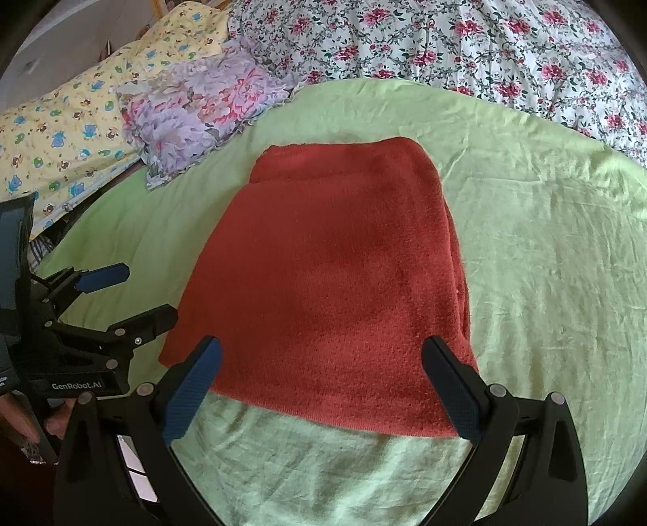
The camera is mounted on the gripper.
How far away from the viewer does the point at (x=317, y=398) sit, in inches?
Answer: ~5.4 inches
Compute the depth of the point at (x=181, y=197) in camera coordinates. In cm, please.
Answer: ~37.4 centimetres
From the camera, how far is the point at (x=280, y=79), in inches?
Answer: ~19.5 inches
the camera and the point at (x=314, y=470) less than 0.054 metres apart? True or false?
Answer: False
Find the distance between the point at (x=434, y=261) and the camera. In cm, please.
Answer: ~16.2 centimetres
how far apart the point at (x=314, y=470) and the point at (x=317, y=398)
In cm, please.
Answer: ~5.8 centimetres
